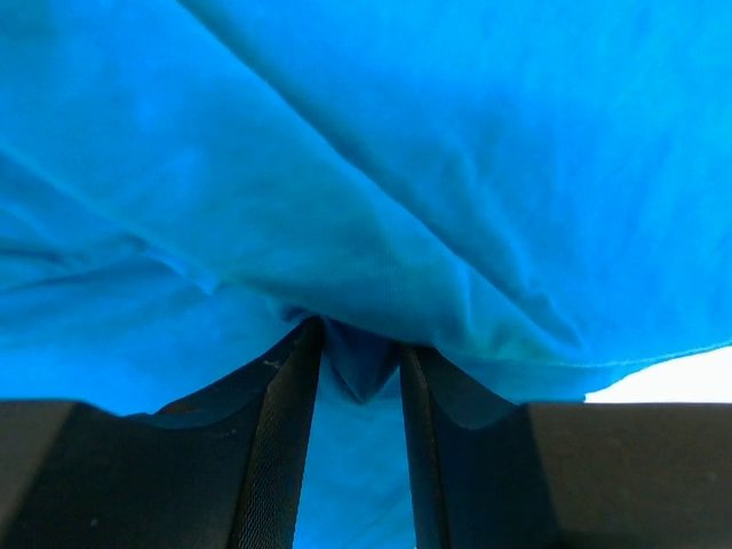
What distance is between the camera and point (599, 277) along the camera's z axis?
13.1 centimetres

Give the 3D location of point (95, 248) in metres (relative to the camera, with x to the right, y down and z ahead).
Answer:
(-0.083, -0.007, 0.131)

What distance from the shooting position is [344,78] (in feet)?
0.38

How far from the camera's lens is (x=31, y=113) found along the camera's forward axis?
4.13 inches

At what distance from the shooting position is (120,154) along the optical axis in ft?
0.36

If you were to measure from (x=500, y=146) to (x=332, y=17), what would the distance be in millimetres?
55

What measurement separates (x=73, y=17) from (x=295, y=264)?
0.08m

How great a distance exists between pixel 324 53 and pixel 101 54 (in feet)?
0.17

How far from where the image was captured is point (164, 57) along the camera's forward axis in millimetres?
104

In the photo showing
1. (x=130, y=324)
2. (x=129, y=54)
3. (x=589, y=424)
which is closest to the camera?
(x=589, y=424)

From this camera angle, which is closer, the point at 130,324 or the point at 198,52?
the point at 198,52

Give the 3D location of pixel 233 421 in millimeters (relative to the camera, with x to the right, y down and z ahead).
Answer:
(-22, 23, 68)

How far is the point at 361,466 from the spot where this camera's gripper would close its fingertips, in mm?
52

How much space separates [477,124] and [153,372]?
0.13 meters

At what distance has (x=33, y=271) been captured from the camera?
13.5 centimetres

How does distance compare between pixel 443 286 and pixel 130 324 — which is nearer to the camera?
pixel 443 286

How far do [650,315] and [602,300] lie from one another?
16mm

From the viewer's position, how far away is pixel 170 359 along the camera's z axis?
14.9 cm

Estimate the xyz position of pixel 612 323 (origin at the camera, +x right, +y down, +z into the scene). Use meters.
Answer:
(0.070, 0.015, 0.132)

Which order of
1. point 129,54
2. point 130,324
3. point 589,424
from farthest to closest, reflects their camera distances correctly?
point 130,324, point 129,54, point 589,424

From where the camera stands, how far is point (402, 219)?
11.6 centimetres

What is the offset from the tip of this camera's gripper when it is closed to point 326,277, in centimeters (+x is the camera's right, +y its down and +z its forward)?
(-0.7, -1.7, -3.1)

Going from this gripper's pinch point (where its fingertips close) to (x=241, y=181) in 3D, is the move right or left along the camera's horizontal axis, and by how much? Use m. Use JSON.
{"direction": "left", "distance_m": 0.028}

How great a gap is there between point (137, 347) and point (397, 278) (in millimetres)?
92

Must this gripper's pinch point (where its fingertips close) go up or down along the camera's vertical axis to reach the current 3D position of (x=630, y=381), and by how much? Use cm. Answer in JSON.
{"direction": "down", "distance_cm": 2.2}

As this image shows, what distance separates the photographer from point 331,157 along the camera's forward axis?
0.368 ft

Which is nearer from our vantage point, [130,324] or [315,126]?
[315,126]
